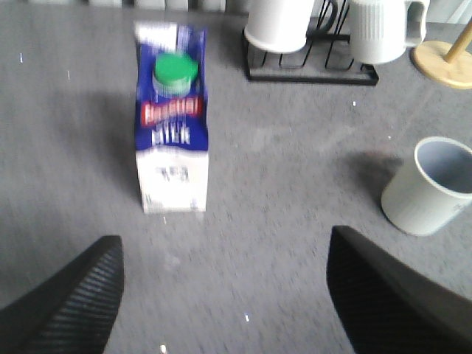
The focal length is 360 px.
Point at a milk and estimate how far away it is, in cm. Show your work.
Location: (171, 132)
Edges: (135, 117), (206, 117)
Size in pixels = 206 - 135 = 71 px
Real size ≈ 6.2 cm
Depth = focal length * real size / size in pixels = 360 * 6.2 / 71 = 31.4 cm
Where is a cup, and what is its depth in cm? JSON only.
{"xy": [431, 189], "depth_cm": 38.9}
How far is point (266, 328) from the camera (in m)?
0.371
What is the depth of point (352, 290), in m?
0.096
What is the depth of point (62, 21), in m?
0.640
